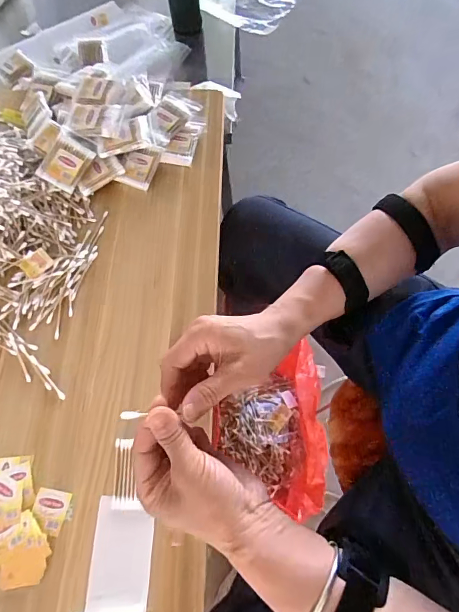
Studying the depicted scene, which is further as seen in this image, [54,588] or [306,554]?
[54,588]

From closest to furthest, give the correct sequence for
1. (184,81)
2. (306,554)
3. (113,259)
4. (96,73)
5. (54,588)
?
(306,554) < (54,588) < (113,259) < (96,73) < (184,81)

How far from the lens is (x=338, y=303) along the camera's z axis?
367 mm

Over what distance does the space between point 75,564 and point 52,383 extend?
0.214 metres

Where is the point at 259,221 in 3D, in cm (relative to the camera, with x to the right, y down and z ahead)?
(5.3, -14.6, 65.0)

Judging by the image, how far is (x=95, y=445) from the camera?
0.521m

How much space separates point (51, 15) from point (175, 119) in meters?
1.093

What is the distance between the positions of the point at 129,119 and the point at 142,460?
0.554 m

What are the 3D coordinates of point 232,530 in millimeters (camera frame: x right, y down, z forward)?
(3, 156, 278)

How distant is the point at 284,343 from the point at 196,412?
9.5 centimetres

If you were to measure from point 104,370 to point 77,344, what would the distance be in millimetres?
53

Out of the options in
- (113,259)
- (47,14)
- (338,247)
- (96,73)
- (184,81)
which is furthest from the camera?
(47,14)

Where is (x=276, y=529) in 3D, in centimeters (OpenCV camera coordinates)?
(3.6, 16.4, 29.1)

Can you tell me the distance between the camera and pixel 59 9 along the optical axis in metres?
1.334

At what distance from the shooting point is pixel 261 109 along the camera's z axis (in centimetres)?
139.6

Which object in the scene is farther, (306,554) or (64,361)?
(64,361)

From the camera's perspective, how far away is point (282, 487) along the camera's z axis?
87.8 cm

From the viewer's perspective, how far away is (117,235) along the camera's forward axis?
0.633m

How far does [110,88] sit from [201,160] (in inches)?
7.36

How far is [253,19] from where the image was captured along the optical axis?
86.1cm

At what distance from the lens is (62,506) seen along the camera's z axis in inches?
19.43

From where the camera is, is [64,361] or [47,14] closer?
[64,361]
